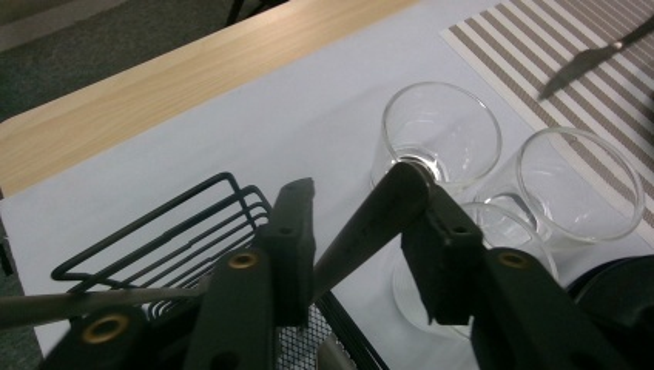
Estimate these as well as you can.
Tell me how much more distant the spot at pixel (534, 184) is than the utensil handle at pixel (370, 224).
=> By about 19.4 cm.
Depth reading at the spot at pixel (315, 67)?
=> That's 32.4 cm.
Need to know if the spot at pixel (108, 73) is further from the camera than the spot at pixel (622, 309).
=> Yes.
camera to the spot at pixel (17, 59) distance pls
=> Maybe 110.6 cm.
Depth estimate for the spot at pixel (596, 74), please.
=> Roughly 33.5 cm from the viewpoint.
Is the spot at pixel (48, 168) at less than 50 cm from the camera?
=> Yes.
